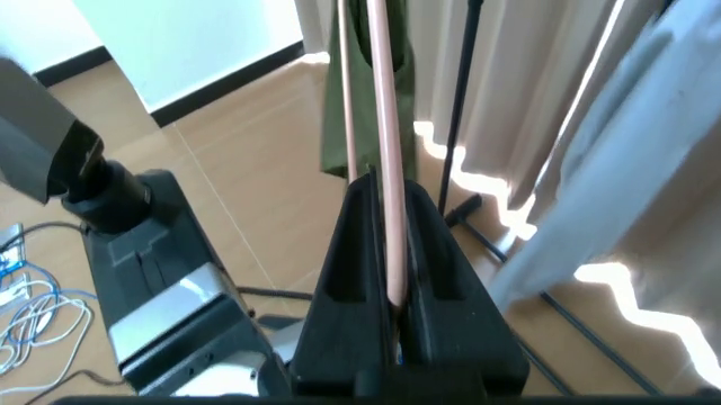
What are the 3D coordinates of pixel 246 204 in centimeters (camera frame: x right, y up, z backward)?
(-42.7, -0.7, -142.0)

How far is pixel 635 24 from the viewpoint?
0.58 m

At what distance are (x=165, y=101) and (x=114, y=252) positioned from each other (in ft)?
4.93

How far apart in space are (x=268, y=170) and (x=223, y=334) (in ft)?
3.68

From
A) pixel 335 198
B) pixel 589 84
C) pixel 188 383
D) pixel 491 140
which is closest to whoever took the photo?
pixel 188 383

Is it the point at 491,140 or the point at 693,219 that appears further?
the point at 491,140

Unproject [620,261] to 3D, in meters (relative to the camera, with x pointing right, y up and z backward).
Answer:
(0.691, -0.155, -0.953)

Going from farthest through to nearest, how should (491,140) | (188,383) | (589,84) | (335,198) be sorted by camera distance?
1. (335,198)
2. (491,140)
3. (589,84)
4. (188,383)

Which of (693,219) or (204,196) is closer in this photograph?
(693,219)

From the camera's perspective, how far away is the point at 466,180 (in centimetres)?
116.2

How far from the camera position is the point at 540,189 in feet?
3.27

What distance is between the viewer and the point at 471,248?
3.634 ft

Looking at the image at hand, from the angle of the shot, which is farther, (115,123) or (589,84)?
(115,123)

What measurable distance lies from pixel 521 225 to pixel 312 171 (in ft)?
2.58

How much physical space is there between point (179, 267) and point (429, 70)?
803 millimetres

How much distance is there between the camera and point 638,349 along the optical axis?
90.3cm

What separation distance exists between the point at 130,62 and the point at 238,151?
1.944 ft

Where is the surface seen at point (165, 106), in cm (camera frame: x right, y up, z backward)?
(-91.0, 45.7, -173.3)

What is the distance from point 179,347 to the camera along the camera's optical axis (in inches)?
16.33

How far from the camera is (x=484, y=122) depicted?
0.94m

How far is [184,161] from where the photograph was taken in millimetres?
1593

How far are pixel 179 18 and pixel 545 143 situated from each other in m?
1.52

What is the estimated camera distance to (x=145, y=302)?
447mm
